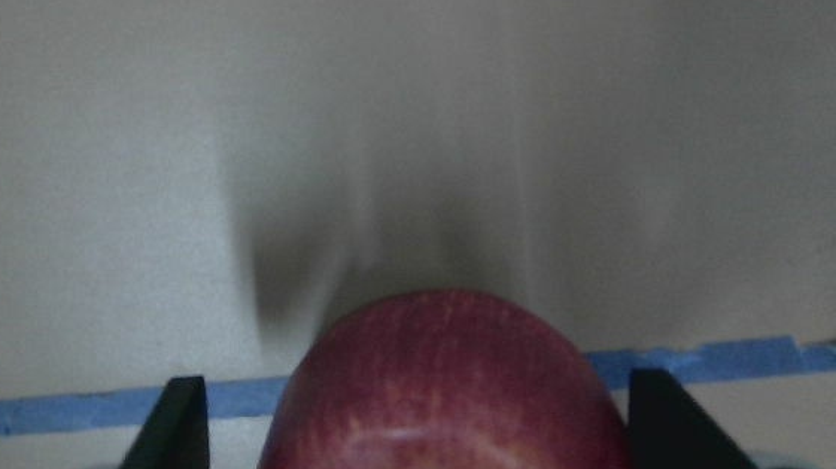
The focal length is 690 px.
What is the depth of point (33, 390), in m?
0.18
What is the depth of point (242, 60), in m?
0.16
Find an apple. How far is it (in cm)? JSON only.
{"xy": [437, 392], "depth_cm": 12.4}
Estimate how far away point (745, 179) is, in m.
0.16
